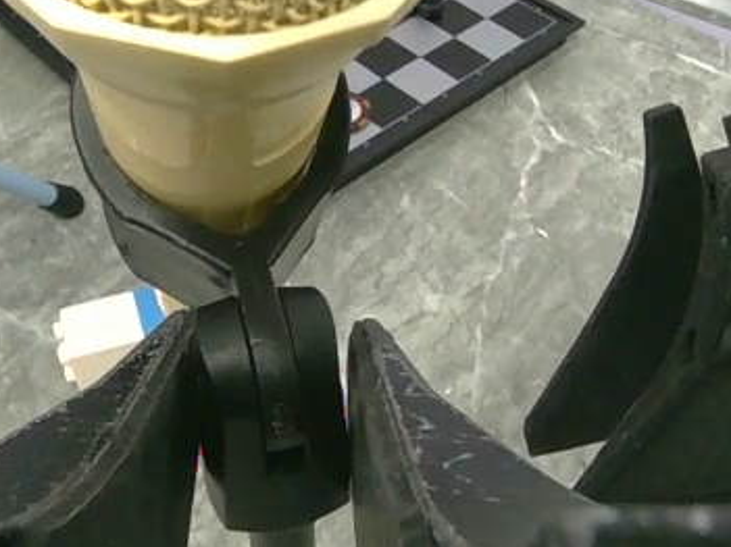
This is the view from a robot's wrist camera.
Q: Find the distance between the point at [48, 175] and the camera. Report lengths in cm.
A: That's 55.5 cm.
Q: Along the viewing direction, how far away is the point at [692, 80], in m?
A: Approximately 0.649 m.
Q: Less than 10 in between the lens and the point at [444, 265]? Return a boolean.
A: False
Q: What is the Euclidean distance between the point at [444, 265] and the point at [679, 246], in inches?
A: About 9.6 in, straight-line.
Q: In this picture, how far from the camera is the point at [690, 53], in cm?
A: Its depth is about 67.2 cm.
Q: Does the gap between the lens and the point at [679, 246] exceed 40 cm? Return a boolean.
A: False
